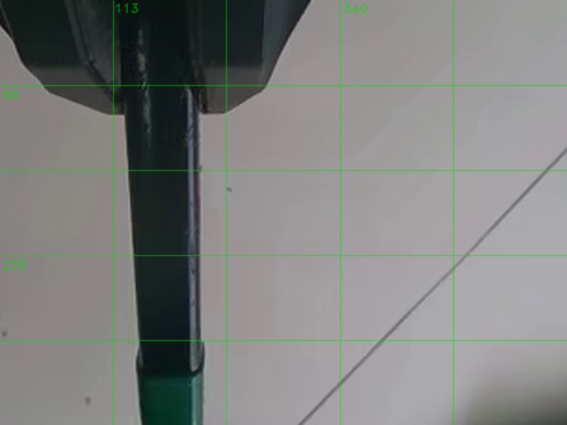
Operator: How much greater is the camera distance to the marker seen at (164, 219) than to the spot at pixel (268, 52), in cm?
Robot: 2.1 cm
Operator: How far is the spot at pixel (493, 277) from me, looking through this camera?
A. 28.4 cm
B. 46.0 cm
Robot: A.
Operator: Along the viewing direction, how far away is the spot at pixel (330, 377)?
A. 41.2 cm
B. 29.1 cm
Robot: B.
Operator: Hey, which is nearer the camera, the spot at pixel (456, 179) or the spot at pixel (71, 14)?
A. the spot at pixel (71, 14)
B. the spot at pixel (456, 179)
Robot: A.
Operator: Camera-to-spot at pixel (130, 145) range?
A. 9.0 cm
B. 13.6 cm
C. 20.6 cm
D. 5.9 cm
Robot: A.
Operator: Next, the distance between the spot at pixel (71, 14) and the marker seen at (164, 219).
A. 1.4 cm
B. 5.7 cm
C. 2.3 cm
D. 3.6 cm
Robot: D.
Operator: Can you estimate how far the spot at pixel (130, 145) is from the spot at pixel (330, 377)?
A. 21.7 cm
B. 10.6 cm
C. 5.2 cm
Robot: A.
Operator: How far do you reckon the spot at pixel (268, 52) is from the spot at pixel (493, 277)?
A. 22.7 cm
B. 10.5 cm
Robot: A.
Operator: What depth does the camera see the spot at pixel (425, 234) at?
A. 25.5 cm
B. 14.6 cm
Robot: A.
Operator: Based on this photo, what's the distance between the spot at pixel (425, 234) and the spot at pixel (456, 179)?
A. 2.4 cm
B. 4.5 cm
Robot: A.
